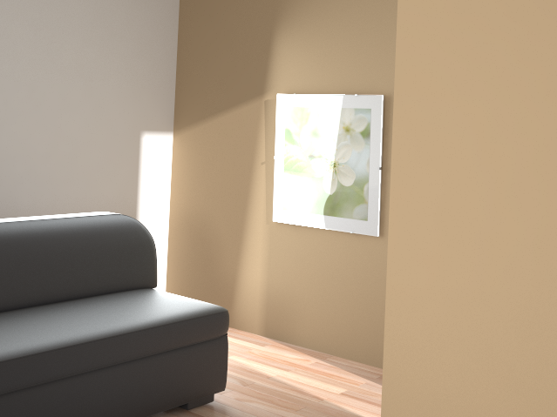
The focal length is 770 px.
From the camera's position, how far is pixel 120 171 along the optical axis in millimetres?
5278

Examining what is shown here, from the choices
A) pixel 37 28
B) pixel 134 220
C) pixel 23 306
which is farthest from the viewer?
pixel 37 28

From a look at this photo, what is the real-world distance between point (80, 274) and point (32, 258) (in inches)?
10.1

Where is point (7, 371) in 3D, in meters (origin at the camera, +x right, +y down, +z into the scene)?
(-0.99, 0.59, 2.97)

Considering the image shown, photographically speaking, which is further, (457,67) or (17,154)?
(17,154)

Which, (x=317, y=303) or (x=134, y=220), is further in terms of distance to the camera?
(x=317, y=303)

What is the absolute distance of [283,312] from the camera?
4.97 metres

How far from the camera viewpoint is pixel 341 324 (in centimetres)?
467

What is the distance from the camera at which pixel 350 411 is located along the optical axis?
3.83m

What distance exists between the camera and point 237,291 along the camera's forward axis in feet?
17.2

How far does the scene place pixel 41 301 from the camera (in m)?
3.70

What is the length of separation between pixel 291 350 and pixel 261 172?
3.69ft

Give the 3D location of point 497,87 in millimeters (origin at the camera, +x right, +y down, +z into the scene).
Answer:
(252, -138, 861)

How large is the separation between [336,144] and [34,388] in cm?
222

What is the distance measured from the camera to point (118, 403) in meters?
3.41

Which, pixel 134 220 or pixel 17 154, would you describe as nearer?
pixel 134 220

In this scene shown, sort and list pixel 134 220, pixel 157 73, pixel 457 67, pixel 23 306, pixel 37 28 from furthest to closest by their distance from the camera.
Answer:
pixel 157 73, pixel 37 28, pixel 134 220, pixel 23 306, pixel 457 67

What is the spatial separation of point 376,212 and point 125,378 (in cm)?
171

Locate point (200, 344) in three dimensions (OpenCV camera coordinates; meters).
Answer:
(-0.36, 0.63, 3.75)

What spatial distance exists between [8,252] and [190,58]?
225 centimetres

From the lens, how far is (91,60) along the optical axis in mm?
4994

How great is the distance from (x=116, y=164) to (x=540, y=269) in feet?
15.2

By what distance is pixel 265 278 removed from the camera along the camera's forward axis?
5.05 m
